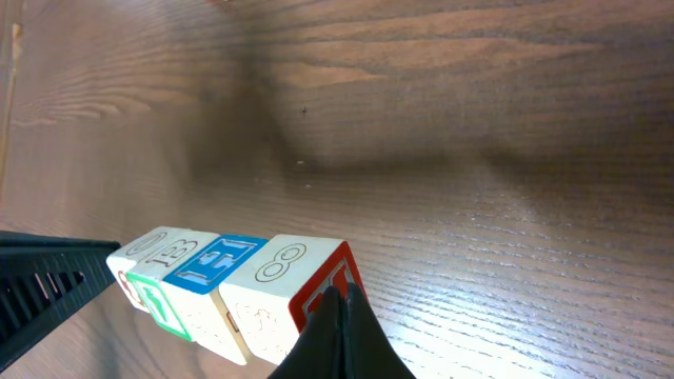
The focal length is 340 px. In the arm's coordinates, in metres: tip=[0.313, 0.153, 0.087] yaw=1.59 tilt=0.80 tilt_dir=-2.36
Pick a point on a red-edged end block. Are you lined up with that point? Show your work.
Red-edged end block: at (281, 266)
Going straight down, the gripper lands at: (444, 275)
Gap right in the picture ≈ -0.018 m
Gap up in the picture ≈ 0.011 m
Picture right, in the arm's axes = (cos(yaw), sin(yaw)) = (cos(1.59), sin(1.59)) = (-0.019, 1.000)
Picture up, in the arm's axes = (-sin(yaw), cos(yaw)) = (-1.000, -0.019)
Move = gap right × picture right + gap up × picture up = -0.018 × (-0.019, 1.000) + 0.011 × (-1.000, -0.019) = (-0.011, -0.018) m
Target = tip + move = (0.313, 0.153) + (-0.011, -0.018) = (0.302, 0.135) m
Distance to move = √((-0.011)² + (-0.018)²) = 0.021 m
Lined up (within 0.02 m)? 0.021 ≥ 0.02, so no
